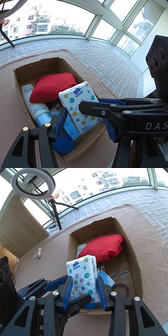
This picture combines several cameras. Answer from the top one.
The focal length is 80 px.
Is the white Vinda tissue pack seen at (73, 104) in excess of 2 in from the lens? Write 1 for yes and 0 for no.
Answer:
1
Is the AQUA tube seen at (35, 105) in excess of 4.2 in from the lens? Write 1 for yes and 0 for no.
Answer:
1
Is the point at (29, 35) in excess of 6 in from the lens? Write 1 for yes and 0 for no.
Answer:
1
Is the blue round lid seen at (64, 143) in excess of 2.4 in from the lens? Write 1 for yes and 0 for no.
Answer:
1
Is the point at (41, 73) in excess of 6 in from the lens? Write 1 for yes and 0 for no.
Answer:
1
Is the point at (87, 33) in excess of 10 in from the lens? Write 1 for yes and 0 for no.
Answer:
1
